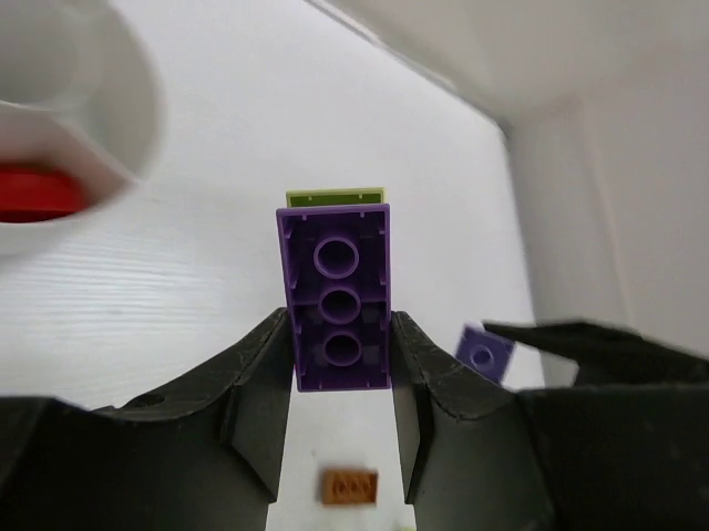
The camera's distance to the yellow-green lego seen at (x=335, y=197) comes out to 5.2 inches.
The z-distance from the camera to the spot at pixel (x=304, y=105) is 18.3 inches.
As far as I can tell, the red lego seen at (x=39, y=190) is 8.6 inches from the camera.
The yellow-green lego seen at (x=335, y=197) and the long purple lego seen at (x=335, y=299) are 1.3 inches apart.
Depth comparison of the long purple lego seen at (x=335, y=299) and the spot at pixel (x=410, y=170): the farther is the spot at pixel (x=410, y=170).
Relative to the camera, the spot at pixel (x=393, y=102) sits at a depth of 23.5 inches.
From the viewpoint of this photo, the spot at pixel (x=575, y=314) is 33.5 inches away.
From the viewpoint of this photo, the spot at pixel (x=330, y=131) is 19.3 inches away.
